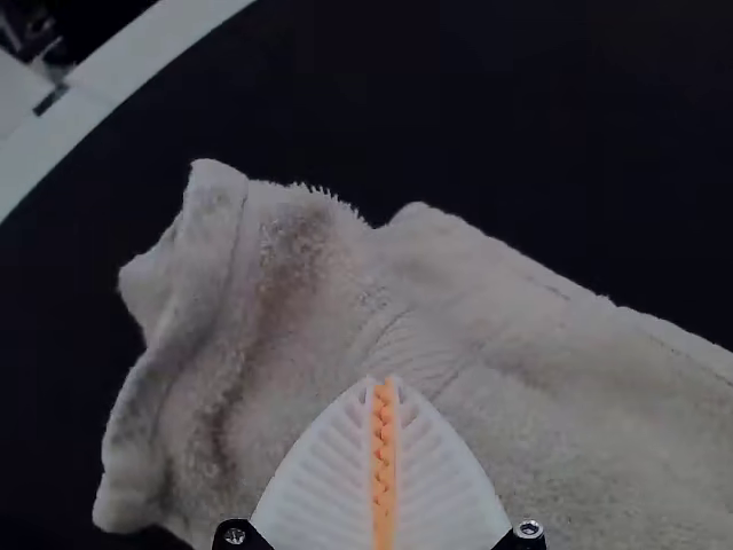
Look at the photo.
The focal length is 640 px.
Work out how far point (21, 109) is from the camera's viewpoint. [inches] Approx. 23.4 in
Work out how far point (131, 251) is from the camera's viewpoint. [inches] Approx. 11.8 in
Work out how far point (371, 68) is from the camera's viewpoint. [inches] Approx. 12.9 in
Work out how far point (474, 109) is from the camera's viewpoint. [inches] Approx. 11.0 in
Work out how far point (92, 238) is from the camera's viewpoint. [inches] Approx. 12.6 in
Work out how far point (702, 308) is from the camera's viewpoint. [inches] Approx. 7.2 in
